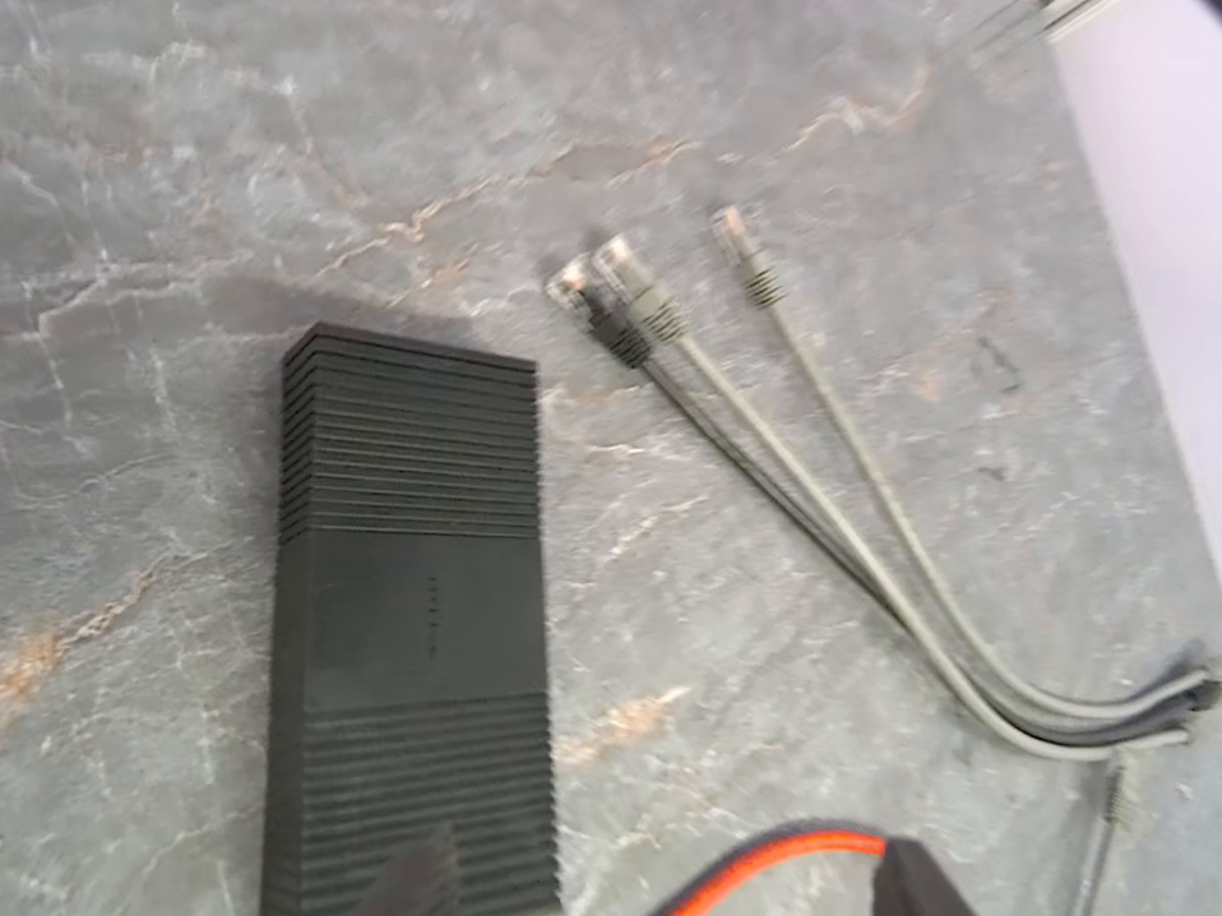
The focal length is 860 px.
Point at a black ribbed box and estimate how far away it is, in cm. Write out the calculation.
Pixel: (406, 730)
Edges: (274, 646), (545, 657)
Span in pixels = √((545 - 274)² + (657 - 646)²) = 271 px
True span ≈ 6.8 cm
Depth = focal length · true span / span in pixels = 860 · 6.8 / 271 = 21.6 cm
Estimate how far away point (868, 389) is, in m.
0.405
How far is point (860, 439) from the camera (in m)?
0.384
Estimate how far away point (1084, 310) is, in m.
0.586
